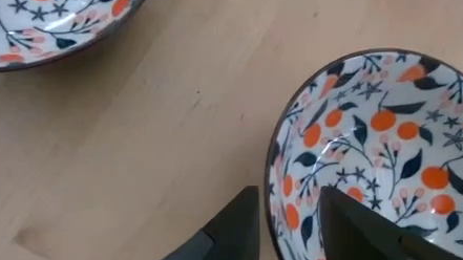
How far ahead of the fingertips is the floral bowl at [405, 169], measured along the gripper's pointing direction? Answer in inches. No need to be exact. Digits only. 3
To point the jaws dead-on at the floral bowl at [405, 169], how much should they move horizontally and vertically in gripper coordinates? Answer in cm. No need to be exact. right 7; down 2
